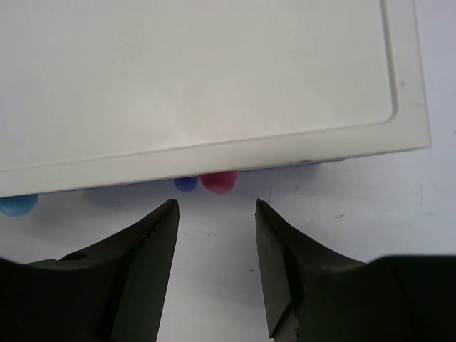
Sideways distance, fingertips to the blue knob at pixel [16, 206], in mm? left 106
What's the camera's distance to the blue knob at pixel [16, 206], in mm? 147
